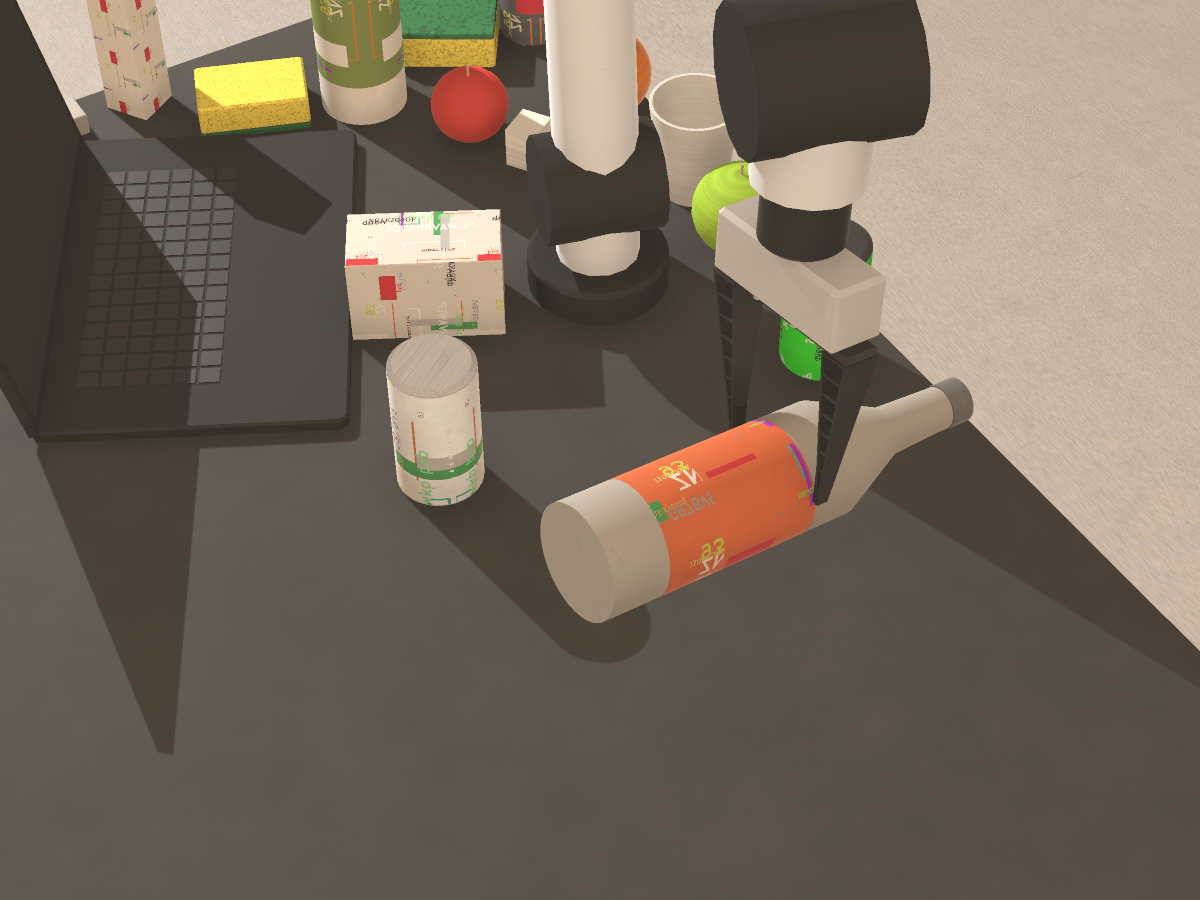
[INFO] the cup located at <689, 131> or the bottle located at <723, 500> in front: the bottle
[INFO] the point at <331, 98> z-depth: 2.07 meters
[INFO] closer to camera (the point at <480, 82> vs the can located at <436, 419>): the can located at <436, 419>
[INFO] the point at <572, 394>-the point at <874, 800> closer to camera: the point at <874, 800>
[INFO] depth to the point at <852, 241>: 1.78 meters
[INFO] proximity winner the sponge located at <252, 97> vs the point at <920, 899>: the point at <920, 899>
